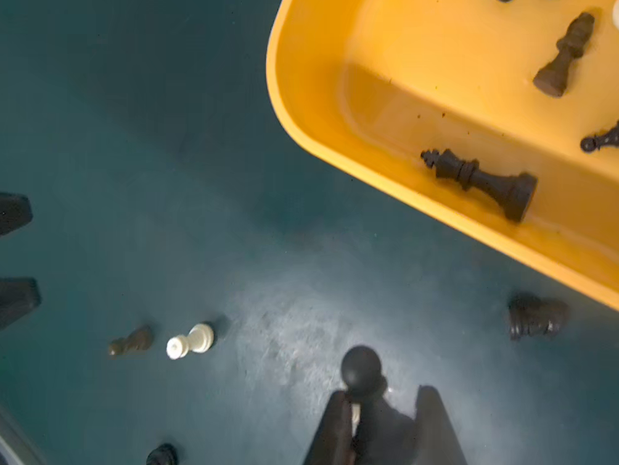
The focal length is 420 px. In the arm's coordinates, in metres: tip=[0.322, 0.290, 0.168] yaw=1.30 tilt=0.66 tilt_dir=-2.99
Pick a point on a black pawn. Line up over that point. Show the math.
Black pawn: pixel (377, 433)
Spot straight below the gripper: (371, 418)
Gap right in the picture ≈ 0.004 m
Gap up in the picture ≈ 0.000 m
Picture right, in the arm's axes = (cos(yaw), sin(yaw)) = (cos(1.30), sin(1.30)) = (0.267, 0.964)
Picture up, in the arm's axes = (-sin(yaw), cos(yaw)) = (-0.964, 0.267)
Move = gap right × picture right + gap up × picture up = 0.004 × (0.267, 0.964) + 0.000 × (-0.964, 0.267) = (0.001, 0.004) m
New position = tip + move = (0.322, 0.290) + (0.001, 0.004) = (0.323, 0.294) m
Length of the move = √(0.001² + 0.004²) = 0.004 m
Lined up already (within 0.02 m)? 0.004 < 0.02, so yes
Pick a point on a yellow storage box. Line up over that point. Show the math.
Yellow storage box: pixel (303, 125)
Spot straight below the gripper: (371, 418)
Gap right in the picture ≈ -0.066 m
Gap up in the picture ≈ 0.092 m
Picture right, in the arm's axes = (cos(yaw), sin(yaw)) = (cos(1.30), sin(1.30)) = (0.267, 0.964)
Picture up, in the arm's axes = (-sin(yaw), cos(yaw)) = (-0.964, 0.267)
Move = gap right × picture right + gap up × picture up = -0.066 × (0.267, 0.964) + 0.092 × (-0.964, 0.267) = (-0.106, -0.039) m
New position = tip + move = (0.322, 0.290) + (-0.106, -0.039) = (0.216, 0.251) m
Length of the move = √((-0.106)² + (-0.039)²) = 0.113 m
Lined up already (within 0.02 m)? 0.113 ≥ 0.02, so no
